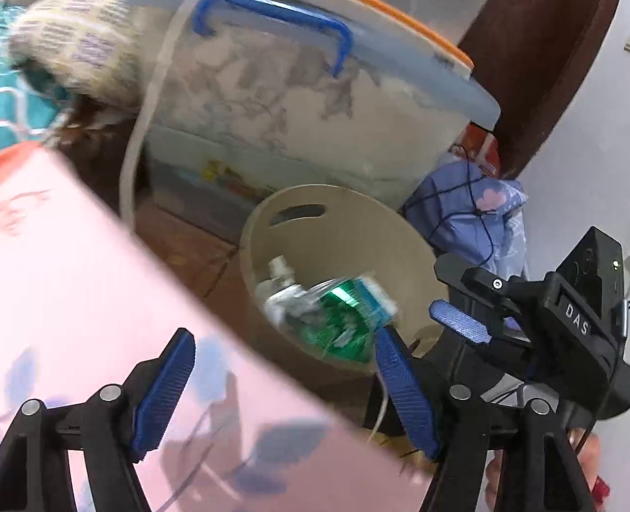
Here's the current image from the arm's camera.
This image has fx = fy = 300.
The spot at pixel (355, 36) sits 20.6 centimeters from the camera.
A string stretched from the spot at pixel (181, 308) to the spot at pixel (522, 255) would measure 74.7 centimeters.
Measured point to point, the spot at pixel (172, 34) and the spot at pixel (120, 297) are 24.3 centimeters apart.
The camera is separated from the spot at pixel (120, 297) by 17.4 centimeters.
The distance from the camera to the spot at pixel (181, 308) is 18.3 centimeters.
The distance from the camera to the spot at pixel (522, 255) comes out to 62.0 centimeters.
For the spot at pixel (433, 446) versus the spot at pixel (172, 34), closer to the camera is the spot at pixel (433, 446).
Relative to the camera, the spot at pixel (339, 118) sits at a depth of 29.2 centimeters.
